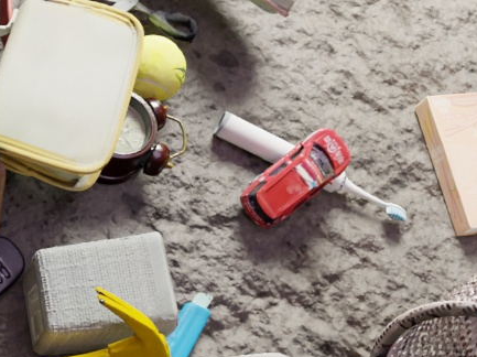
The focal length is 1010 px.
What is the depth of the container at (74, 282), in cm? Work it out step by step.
Edge pixels: (25, 305), (173, 283)
Real size ≈ 13.2 cm
Apparent size = √((173 − 25)² + (305 − 283)²) = 150 px
Depth = focal length × real size ÷ apparent size = 1010 × 13.2 ÷ 150 = 88.9 cm
